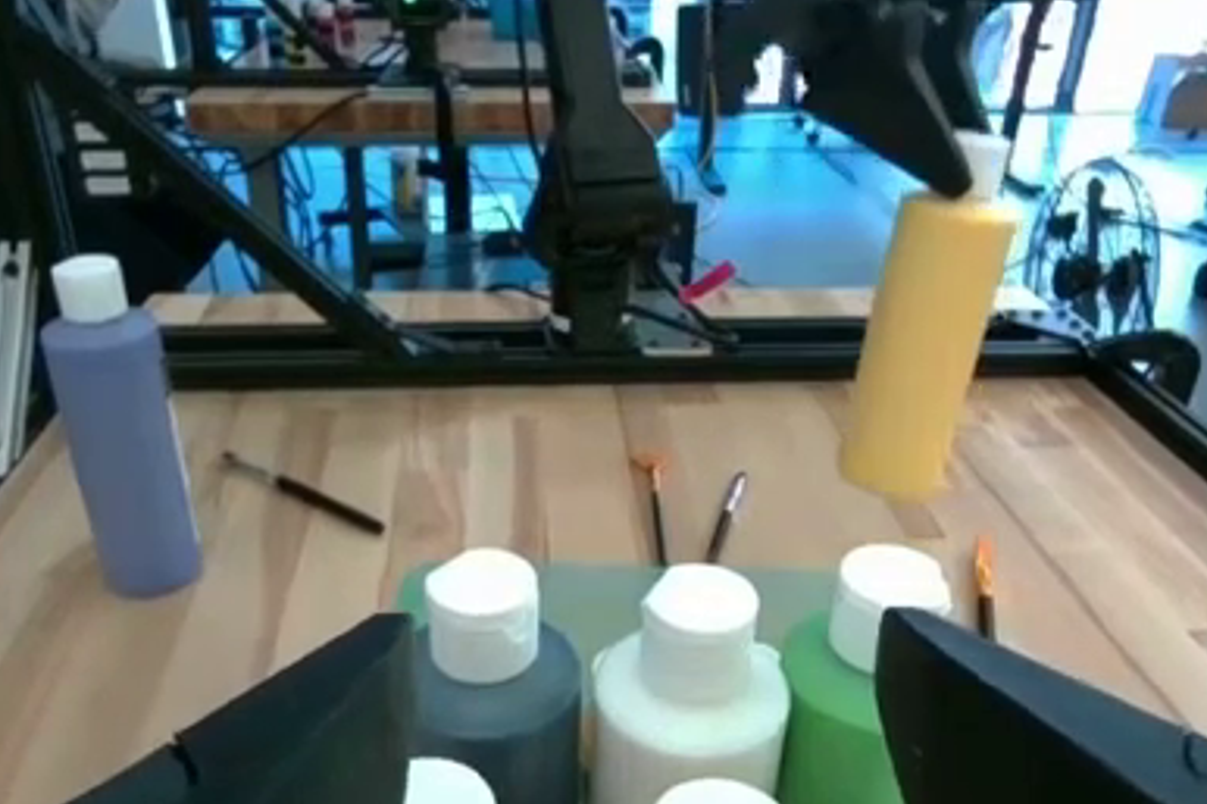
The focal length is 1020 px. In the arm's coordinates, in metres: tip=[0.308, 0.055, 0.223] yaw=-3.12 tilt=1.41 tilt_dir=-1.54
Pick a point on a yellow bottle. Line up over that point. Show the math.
Yellow bottle: pixel (949, 236)
Going straight down, the gripper lands: below the image
Offset right in the image ≈ 0.144 m
Offset up in the image ≈ 0.342 m
Image right, in the arm's axes = (cos(yaw), sin(yaw)) = (cos(-3.12), sin(-3.12)) = (-1.000, -0.022)
Image up, in the arm's axes = (-sin(yaw), cos(yaw)) = (0.022, -1.000)
Move = offset right · image right + offset up · image up = 0.144 · (-1.000, -0.022) + 0.342 · (0.022, -1.000) = (-0.136, -0.345) m
New position = tip + move = (0.308, 0.055) + (-0.136, -0.345) = (0.172, -0.290) m
Distance to move = √((-0.136)² + (-0.345)²) = 0.371 m
Lined up already (within 0.02 m)? 0.371 ≥ 0.02, so no
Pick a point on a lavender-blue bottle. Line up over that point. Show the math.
Lavender-blue bottle: pixel (101, 342)
Going straight down, the gripper lands: below the image
Offset right in the image ≈ -0.218 m
Offset up in the image ≈ 0.323 m
Image right, in the arm's axes = (cos(yaw), sin(yaw)) = (cos(-3.12), sin(-3.12)) = (-1.000, -0.022)
Image up, in the arm's axes = (-sin(yaw), cos(yaw)) = (0.022, -1.000)
Move = offset right · image right + offset up · image up = -0.218 · (-1.000, -0.022) + 0.323 · (0.022, -1.000) = (0.225, -0.318) m
New position = tip + move = (0.308, 0.055) + (0.225, -0.318) = (0.533, -0.263) m
Distance to move = √(0.225² + (-0.318)²) = 0.390 m
Lined up already (within 0.02 m)? 0.390 ≥ 0.02, so no
